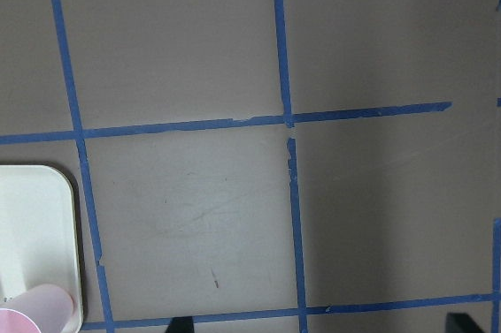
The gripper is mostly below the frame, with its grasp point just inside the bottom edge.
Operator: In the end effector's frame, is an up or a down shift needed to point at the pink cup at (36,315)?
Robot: down
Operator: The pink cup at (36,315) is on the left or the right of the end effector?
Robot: left
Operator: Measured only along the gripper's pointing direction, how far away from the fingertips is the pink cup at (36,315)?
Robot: 25.5 centimeters
